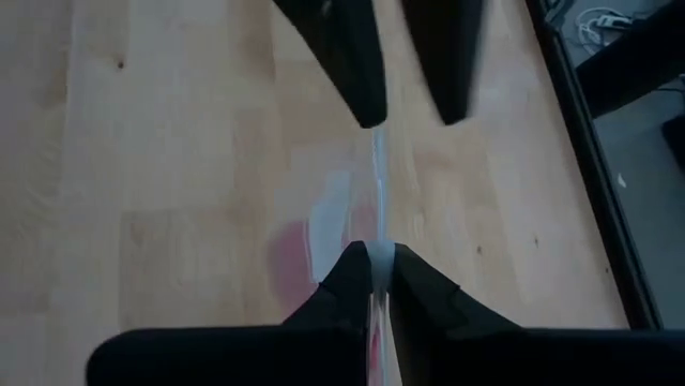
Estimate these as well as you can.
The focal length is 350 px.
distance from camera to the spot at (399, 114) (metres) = 0.363
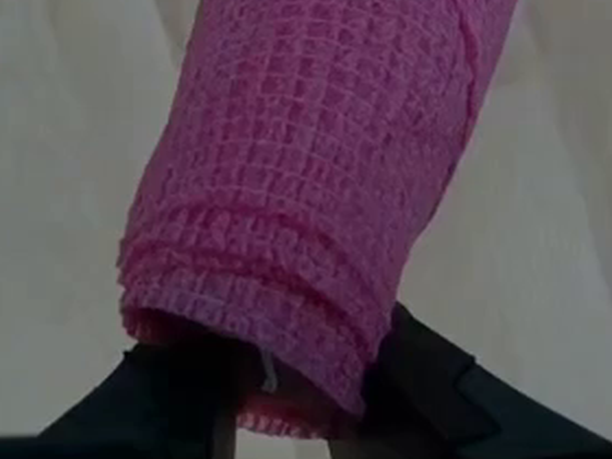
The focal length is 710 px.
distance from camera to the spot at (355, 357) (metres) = 0.081
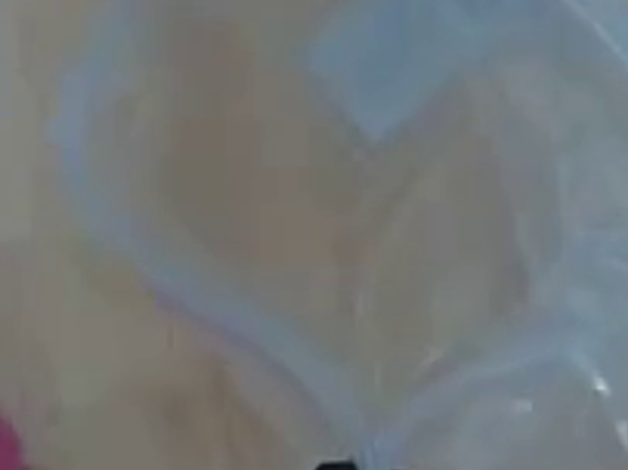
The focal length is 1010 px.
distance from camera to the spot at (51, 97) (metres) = 0.332
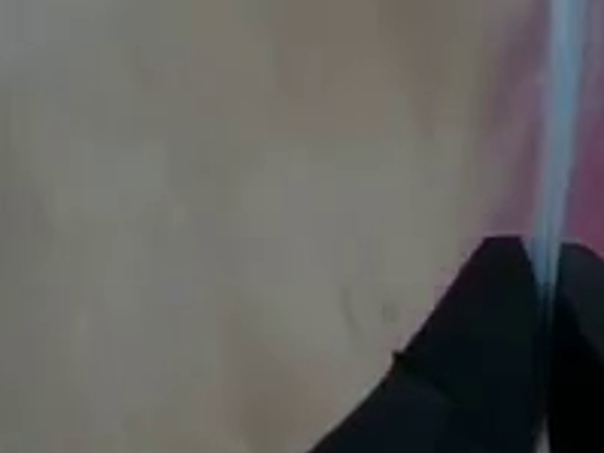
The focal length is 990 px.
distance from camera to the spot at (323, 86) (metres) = 0.360
